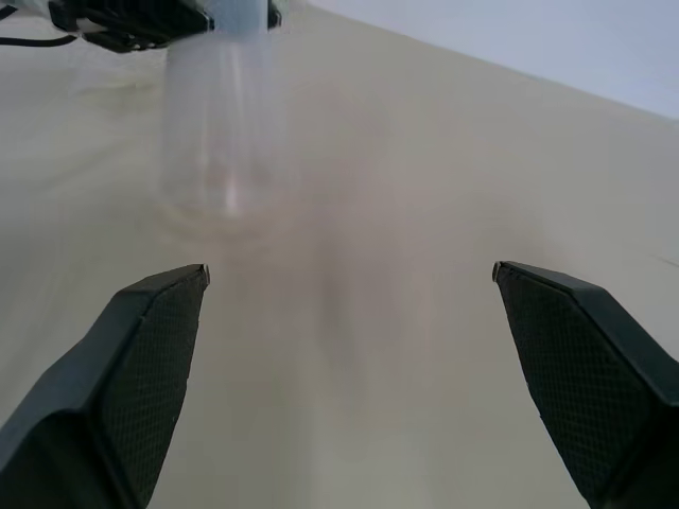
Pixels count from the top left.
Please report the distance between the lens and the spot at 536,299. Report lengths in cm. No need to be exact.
Its depth is about 8 cm.
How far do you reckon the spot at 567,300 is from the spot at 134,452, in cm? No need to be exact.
Straight line: 8 cm.
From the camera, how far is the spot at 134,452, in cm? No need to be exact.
Estimated at 6 cm.
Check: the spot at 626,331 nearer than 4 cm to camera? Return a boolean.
False
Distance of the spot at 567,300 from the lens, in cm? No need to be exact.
It's 7 cm away.
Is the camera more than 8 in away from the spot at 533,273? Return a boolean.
False
